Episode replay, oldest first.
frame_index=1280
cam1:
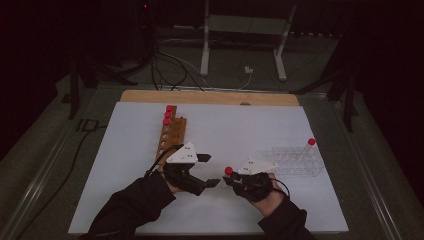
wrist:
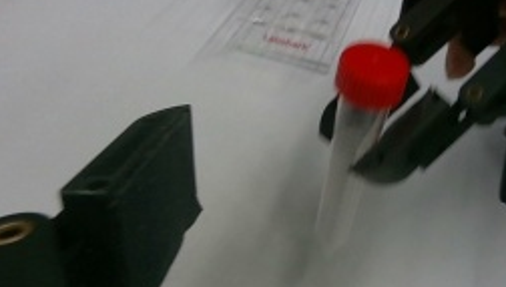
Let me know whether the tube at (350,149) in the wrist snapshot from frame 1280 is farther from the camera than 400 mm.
no

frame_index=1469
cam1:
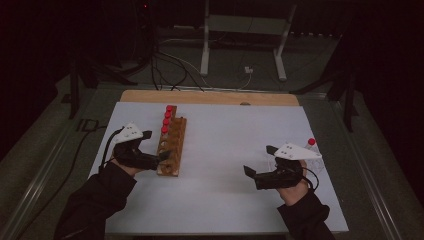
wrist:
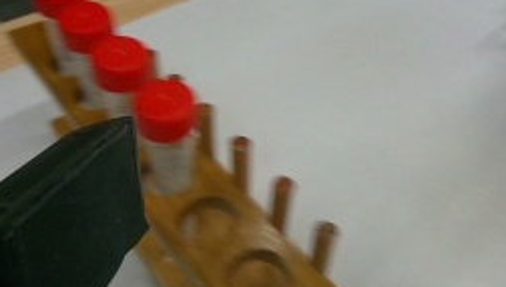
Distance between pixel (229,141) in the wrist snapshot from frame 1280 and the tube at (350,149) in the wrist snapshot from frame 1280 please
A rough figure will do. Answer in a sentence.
My estimate is 164 mm.

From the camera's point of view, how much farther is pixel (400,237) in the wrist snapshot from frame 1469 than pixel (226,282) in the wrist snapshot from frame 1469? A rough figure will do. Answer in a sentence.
That's about 104 mm.

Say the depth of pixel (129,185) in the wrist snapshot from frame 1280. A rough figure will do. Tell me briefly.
About 76 mm.

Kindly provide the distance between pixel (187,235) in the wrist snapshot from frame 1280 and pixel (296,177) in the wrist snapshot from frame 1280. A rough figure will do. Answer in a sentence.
They're about 76 mm apart.

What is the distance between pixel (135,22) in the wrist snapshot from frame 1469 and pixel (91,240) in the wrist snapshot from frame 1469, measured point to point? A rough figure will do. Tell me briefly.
Roughly 358 mm.

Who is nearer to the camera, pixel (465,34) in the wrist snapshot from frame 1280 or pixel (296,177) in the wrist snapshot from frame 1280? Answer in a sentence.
That would be pixel (465,34) in the wrist snapshot from frame 1280.

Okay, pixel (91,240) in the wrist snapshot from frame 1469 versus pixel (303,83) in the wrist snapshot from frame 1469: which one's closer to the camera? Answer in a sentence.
The closer one is pixel (91,240) in the wrist snapshot from frame 1469.

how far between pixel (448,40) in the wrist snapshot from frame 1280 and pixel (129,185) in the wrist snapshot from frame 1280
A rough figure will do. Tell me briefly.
Roughly 137 mm.

